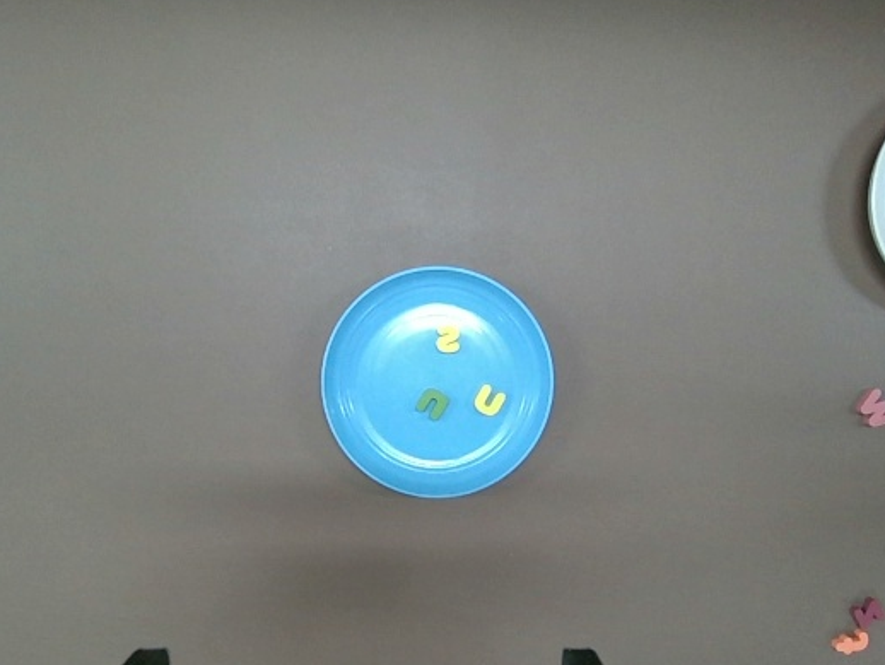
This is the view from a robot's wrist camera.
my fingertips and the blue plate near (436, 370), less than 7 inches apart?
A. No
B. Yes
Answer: A. No
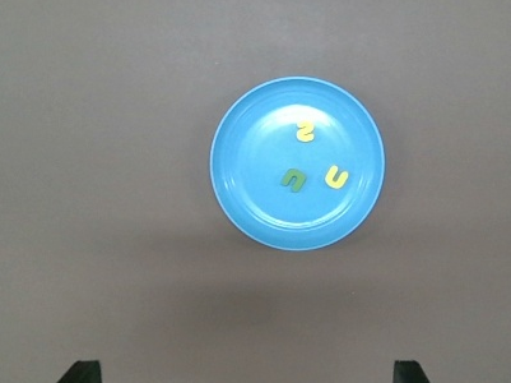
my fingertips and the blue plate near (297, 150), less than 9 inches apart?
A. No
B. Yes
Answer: A. No
